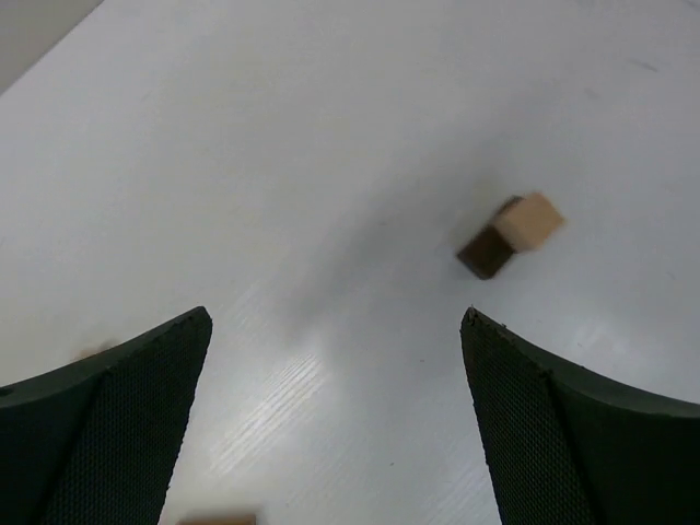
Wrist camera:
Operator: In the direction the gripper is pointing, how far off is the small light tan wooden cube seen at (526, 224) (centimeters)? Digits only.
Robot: 12.2
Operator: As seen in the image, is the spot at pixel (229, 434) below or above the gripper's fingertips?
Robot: below
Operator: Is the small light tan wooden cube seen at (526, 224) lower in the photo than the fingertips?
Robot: no
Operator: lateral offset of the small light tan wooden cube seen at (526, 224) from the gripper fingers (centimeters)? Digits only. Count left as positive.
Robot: -12.3
